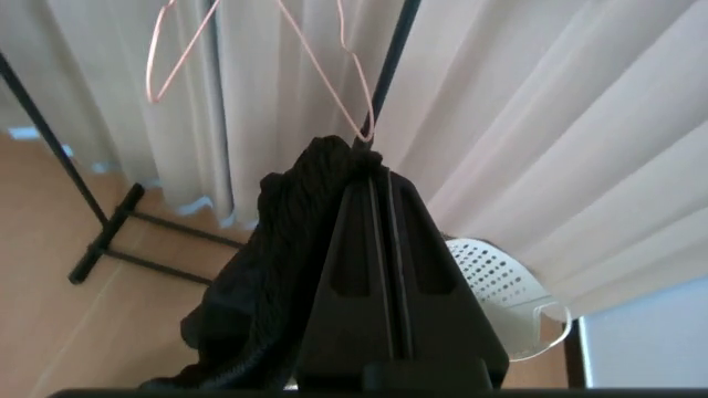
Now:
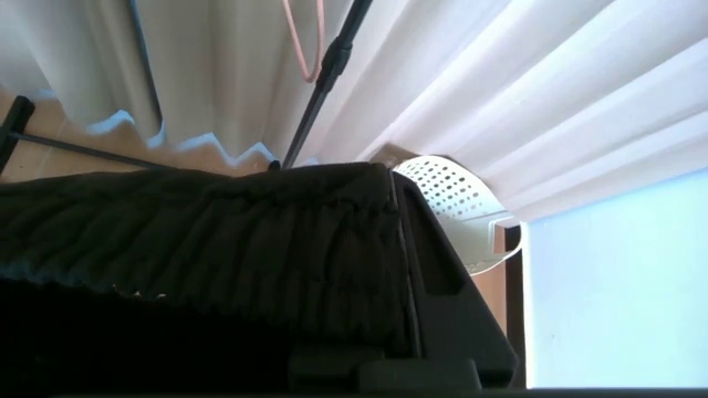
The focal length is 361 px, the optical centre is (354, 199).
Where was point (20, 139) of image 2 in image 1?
[130, 216]
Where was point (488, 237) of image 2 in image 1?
[533, 324]
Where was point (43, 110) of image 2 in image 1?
[149, 195]
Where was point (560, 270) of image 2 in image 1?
[625, 370]
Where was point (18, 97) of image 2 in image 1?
[135, 184]
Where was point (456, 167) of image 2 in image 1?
[496, 251]
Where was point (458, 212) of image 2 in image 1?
[503, 299]
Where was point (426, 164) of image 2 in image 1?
[465, 247]
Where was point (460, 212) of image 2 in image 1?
[505, 298]
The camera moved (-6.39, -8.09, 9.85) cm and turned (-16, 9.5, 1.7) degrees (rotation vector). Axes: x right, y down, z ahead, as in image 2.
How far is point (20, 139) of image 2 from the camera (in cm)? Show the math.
In image 1: (130, 216)
Lens distortion: too large to triangulate
Estimated depth ~ 105.1 cm
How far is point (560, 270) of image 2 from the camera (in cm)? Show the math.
In image 1: (625, 370)
Lens distortion: small
With the camera's turn undone = (625, 370) rotated by (16, -9.5, -1.7) degrees = (528, 242)
Parallax in x = 528 - 560 = -32 px
Pixels from centre = 528 - 354 = 174 px
Depth = (focal length * move right - pixels from centre * move ahead) / parallax = (361 * (-6.39) - 174 * 9.85) / (-32) = (-2306.79 - 1713.9) / (-32) = -4020.69 / (-32) = 125.6 cm
